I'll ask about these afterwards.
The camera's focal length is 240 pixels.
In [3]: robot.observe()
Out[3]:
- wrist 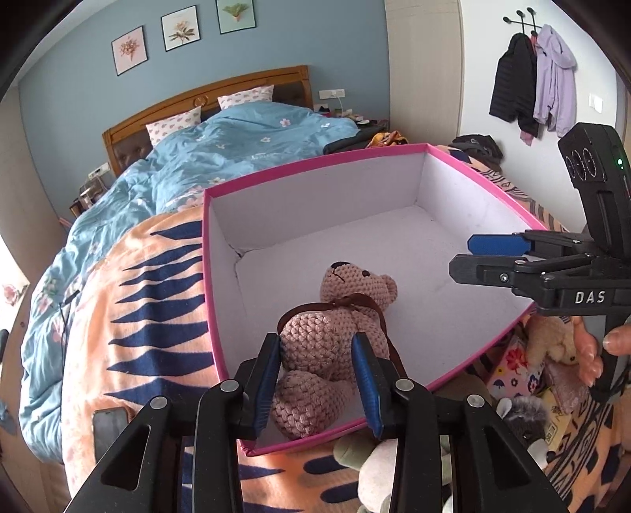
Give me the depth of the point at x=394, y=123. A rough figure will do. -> 2.01 metres
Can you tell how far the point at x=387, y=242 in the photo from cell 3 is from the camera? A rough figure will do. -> 0.30 metres
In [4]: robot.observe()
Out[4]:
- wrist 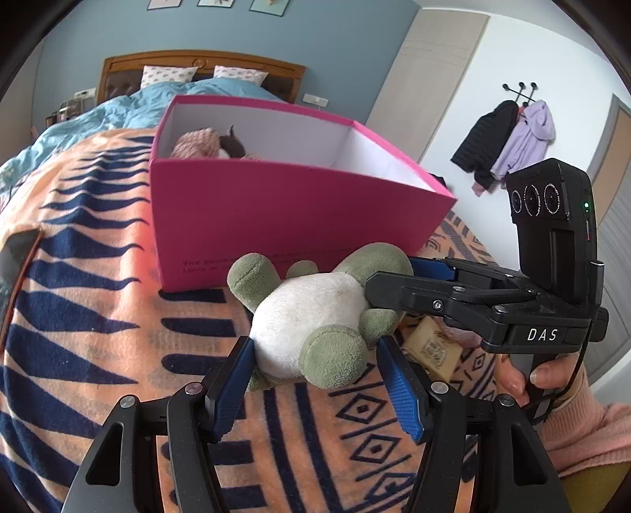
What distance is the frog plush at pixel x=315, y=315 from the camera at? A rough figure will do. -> 0.11 metres
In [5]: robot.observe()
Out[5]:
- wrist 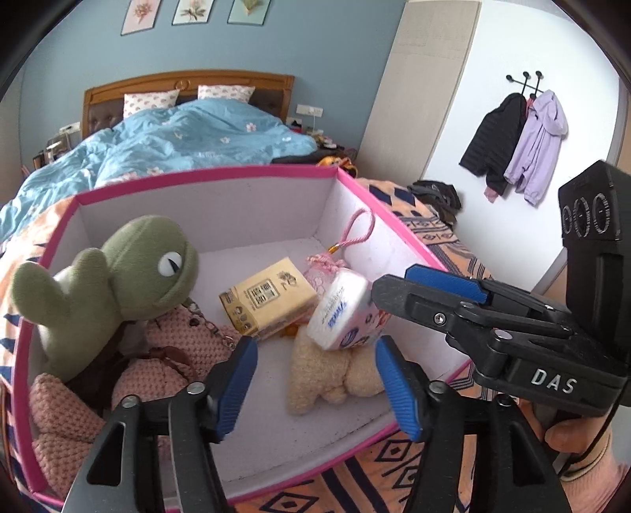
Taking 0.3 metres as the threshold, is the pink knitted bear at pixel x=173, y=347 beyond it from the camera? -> no
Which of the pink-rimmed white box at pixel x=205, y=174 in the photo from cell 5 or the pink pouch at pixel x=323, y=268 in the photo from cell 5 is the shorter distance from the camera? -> the pink-rimmed white box
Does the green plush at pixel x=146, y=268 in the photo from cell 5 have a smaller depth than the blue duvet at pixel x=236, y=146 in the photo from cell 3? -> yes
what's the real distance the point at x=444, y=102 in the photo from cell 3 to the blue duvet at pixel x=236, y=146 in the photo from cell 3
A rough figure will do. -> 1.57 metres
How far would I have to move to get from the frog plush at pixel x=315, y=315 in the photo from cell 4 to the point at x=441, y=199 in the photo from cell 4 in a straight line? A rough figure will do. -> 0.20 metres
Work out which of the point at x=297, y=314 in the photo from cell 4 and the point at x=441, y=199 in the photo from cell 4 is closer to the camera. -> the point at x=297, y=314 in the photo from cell 4
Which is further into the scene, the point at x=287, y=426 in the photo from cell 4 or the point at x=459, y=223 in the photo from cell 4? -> the point at x=459, y=223 in the photo from cell 4
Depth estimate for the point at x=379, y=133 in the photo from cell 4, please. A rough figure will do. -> 2.03 metres
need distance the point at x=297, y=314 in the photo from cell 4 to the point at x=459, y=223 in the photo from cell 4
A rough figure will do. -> 0.55 metres
